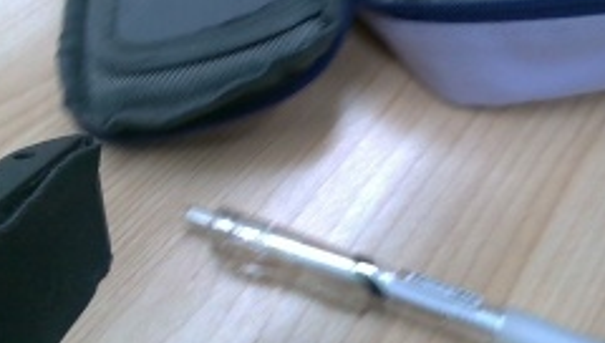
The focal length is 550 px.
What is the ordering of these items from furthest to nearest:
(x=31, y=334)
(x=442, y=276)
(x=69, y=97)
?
(x=69, y=97), (x=442, y=276), (x=31, y=334)

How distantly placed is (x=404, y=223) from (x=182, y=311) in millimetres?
71

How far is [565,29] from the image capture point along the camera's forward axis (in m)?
0.157

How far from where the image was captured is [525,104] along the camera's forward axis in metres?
0.185

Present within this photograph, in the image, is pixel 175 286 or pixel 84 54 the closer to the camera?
pixel 175 286

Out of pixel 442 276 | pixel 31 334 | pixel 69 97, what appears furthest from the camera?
pixel 69 97

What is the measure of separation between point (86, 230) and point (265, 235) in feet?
0.273

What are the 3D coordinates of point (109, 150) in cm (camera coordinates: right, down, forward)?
(-6.4, -0.7, 18.7)

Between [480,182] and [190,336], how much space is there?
10.0cm

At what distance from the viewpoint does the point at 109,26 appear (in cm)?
18.7

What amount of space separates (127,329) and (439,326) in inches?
3.49

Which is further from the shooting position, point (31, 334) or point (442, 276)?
point (442, 276)

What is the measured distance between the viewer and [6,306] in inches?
2.54

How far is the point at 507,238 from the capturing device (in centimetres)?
16.4

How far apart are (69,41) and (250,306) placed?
0.112 meters

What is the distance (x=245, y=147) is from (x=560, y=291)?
0.108 m

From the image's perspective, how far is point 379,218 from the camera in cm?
17.0

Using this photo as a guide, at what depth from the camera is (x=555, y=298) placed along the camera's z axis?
0.154 meters

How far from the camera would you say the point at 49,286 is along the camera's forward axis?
72 mm

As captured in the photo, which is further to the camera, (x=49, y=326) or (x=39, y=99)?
(x=39, y=99)

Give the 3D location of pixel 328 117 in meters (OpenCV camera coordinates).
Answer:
(0.009, -0.019, 0.188)

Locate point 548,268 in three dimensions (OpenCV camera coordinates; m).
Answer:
(0.073, 0.029, 0.158)

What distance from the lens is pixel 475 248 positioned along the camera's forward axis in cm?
16.3
